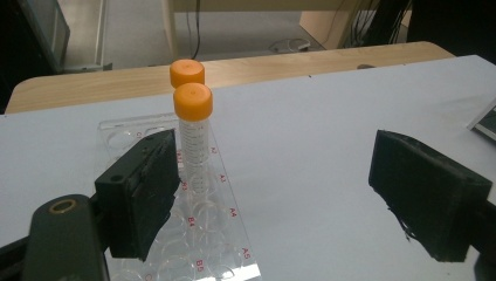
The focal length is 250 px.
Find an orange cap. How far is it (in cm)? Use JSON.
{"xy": [193, 101], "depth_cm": 13.3}
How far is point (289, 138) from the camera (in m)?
0.293
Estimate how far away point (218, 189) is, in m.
0.157
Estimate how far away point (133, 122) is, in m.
0.183
